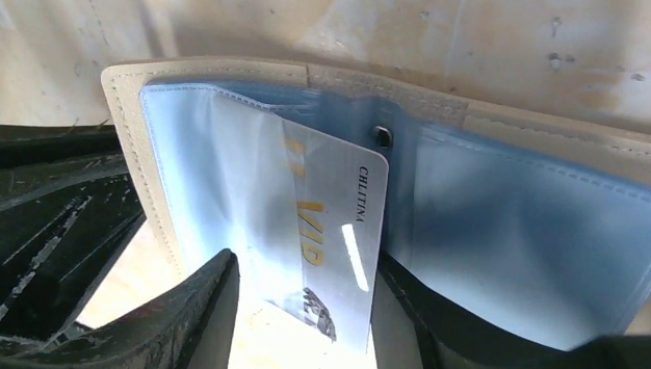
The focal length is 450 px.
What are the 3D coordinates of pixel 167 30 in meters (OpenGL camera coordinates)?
(-0.050, 0.048, -0.141)

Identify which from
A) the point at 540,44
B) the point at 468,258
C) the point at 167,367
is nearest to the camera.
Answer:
the point at 167,367

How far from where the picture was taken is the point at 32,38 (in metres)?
0.177

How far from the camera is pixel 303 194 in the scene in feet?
0.415

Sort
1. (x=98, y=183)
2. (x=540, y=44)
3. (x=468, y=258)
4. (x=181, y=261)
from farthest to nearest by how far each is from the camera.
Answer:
1. (x=181, y=261)
2. (x=98, y=183)
3. (x=468, y=258)
4. (x=540, y=44)

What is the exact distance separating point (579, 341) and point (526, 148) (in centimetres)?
5.1

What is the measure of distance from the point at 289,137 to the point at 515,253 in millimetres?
63

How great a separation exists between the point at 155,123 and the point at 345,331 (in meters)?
0.091

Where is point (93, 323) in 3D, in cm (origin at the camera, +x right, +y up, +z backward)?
(-18.9, -11.3, -35.7)

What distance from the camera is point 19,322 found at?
0.137 m

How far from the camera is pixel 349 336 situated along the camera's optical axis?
15.2cm

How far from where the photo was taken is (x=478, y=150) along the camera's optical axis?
0.339 feet

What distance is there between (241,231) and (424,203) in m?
0.063

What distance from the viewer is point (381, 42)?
11.1 centimetres

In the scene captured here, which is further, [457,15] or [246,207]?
[246,207]

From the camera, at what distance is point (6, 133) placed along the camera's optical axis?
138 mm

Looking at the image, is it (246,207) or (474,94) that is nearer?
(474,94)

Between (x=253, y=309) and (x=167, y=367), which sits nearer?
(x=167, y=367)

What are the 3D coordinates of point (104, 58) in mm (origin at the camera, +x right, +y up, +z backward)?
(-81, 46, -163)

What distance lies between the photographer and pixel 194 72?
4.91 inches

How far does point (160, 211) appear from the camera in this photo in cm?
15.0

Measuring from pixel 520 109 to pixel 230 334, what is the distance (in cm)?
9.7
